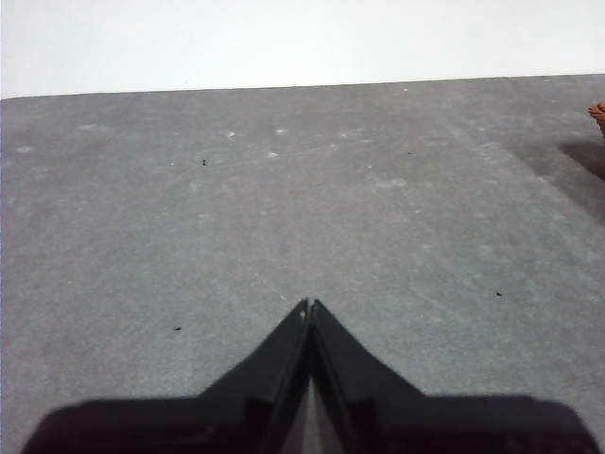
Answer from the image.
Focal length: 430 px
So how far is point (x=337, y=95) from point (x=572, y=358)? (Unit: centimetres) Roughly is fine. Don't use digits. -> Fifty-two centimetres
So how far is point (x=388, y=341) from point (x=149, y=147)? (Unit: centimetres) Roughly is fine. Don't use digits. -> Thirty-seven centimetres
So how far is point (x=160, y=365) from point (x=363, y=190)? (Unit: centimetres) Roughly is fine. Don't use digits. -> Twenty-five centimetres
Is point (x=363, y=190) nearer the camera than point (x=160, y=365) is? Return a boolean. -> False
